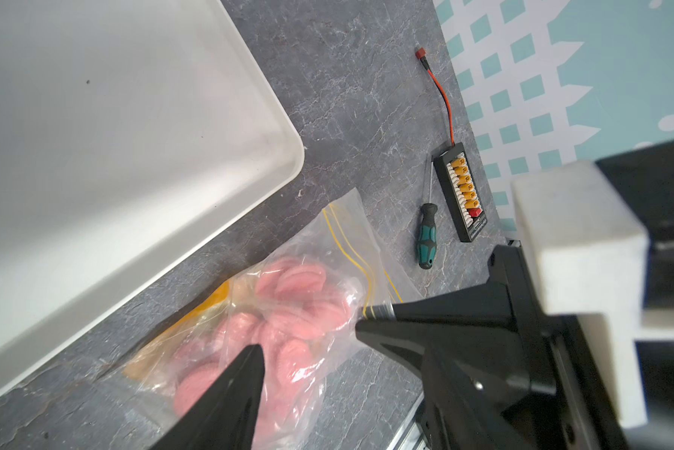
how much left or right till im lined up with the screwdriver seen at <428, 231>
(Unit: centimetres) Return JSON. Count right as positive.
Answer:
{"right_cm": 12.2}
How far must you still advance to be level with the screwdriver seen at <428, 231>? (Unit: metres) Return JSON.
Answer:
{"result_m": 0.243}
